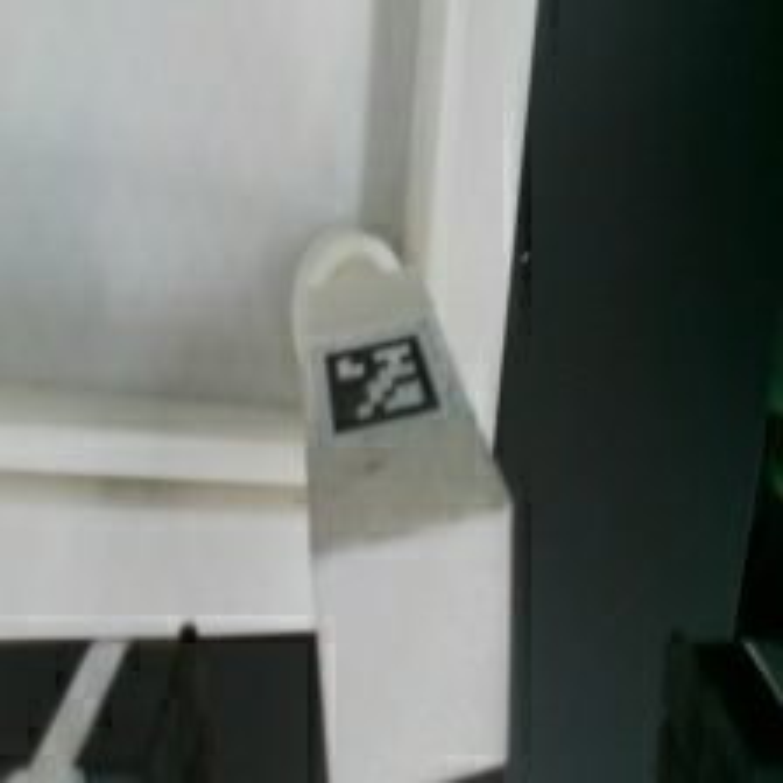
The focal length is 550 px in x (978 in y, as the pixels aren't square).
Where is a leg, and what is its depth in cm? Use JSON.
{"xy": [379, 438], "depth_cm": 9.7}
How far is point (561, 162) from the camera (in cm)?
20.0
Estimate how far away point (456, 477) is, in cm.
8.9
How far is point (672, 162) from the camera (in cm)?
21.5
